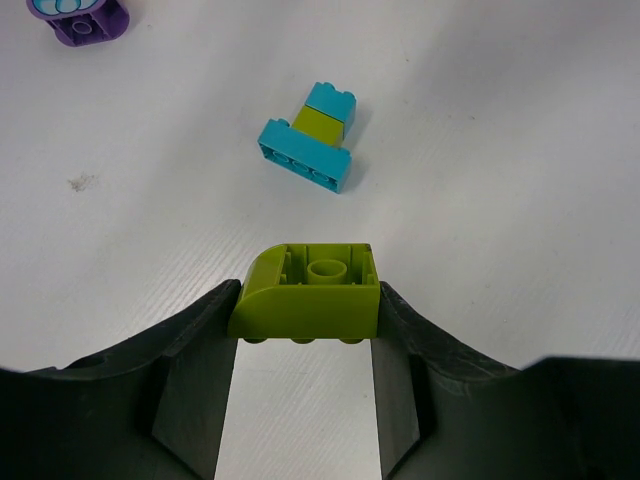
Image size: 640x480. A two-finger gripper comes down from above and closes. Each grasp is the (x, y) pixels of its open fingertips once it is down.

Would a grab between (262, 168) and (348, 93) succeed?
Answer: Yes

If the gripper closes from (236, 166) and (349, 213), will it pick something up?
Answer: No

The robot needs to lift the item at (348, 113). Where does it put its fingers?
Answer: [[248, 142], [367, 135]]

